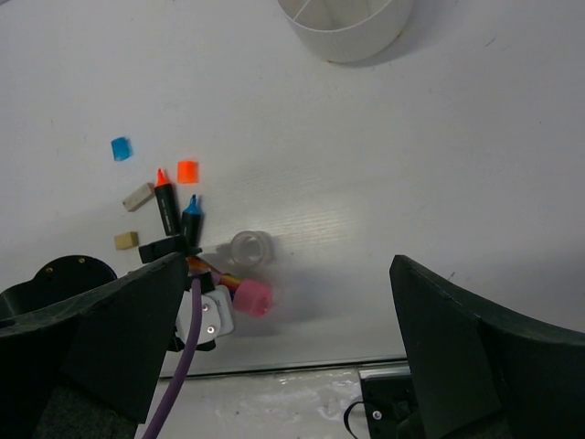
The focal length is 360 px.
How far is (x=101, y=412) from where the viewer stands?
89mm

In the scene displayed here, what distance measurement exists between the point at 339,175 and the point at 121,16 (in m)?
0.45

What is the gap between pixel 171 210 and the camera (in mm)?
510

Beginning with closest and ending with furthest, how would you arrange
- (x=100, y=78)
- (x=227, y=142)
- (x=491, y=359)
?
(x=491, y=359) < (x=227, y=142) < (x=100, y=78)

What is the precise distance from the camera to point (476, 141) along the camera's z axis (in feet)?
1.29

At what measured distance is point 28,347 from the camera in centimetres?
6.6

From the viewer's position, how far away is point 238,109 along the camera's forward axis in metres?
0.49

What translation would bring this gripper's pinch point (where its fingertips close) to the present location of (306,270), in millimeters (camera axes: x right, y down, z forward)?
(14, 48, 303)

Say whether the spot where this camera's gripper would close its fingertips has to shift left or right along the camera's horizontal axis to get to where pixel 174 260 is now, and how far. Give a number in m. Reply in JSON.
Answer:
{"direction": "left", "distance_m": 0.044}

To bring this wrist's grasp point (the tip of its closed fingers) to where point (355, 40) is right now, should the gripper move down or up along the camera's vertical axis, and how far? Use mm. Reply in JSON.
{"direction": "up", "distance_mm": 203}

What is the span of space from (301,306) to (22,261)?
1.689 ft

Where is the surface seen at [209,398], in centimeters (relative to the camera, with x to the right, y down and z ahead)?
(-12.3, 24.6, 48.4)

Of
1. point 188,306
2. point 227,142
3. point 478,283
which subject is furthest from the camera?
point 227,142

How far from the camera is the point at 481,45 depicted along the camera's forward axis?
0.40m

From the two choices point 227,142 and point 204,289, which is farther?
point 227,142

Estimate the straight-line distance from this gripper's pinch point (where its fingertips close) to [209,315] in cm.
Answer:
18.5

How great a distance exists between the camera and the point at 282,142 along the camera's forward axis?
0.47m

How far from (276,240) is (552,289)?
311mm

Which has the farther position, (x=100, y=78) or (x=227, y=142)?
(x=100, y=78)

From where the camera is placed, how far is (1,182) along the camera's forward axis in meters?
0.65

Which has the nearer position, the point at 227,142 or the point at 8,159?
the point at 227,142

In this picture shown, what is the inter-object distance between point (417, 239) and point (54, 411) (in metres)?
0.39

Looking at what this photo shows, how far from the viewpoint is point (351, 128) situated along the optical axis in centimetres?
44.2

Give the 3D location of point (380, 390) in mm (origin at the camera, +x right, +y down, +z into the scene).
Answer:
(92, 201, 411)

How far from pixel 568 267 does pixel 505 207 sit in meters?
0.08

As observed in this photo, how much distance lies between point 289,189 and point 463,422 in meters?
0.39

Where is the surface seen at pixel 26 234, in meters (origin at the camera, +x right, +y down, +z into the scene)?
(-0.479, 0.031, 0.619)
